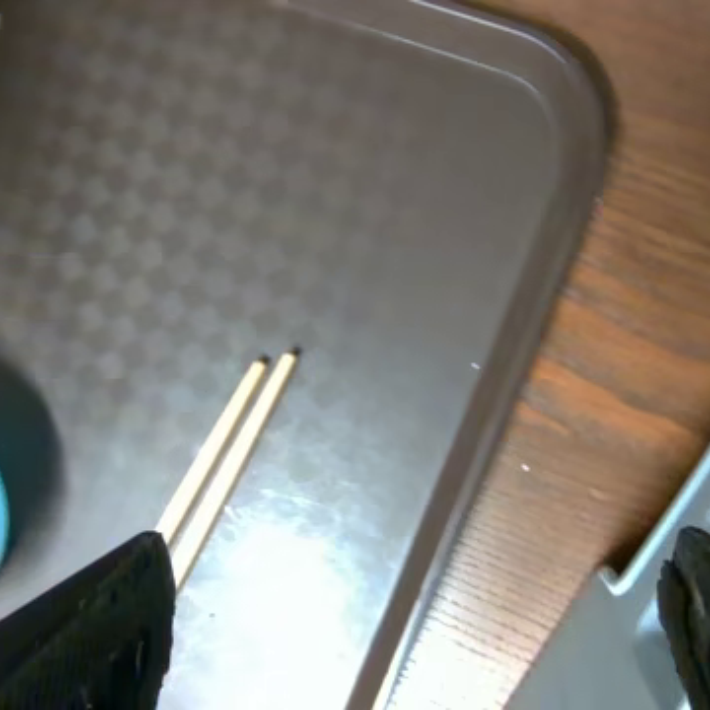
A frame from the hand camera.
1. Would the gripper have to move left or right to meet the chopstick at (202, 523)?
a) right b) left
b
2. How much reach is still needed along the approach axis to get level with the chopstick at (202, 523)?
a) 307 mm b) 75 mm c) 151 mm
c
